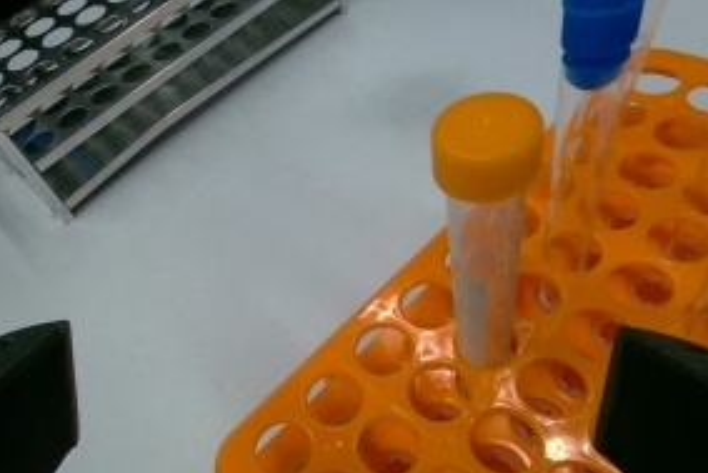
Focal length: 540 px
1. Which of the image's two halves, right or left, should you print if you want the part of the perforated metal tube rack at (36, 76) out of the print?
Right
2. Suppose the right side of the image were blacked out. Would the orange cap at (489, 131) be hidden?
Yes
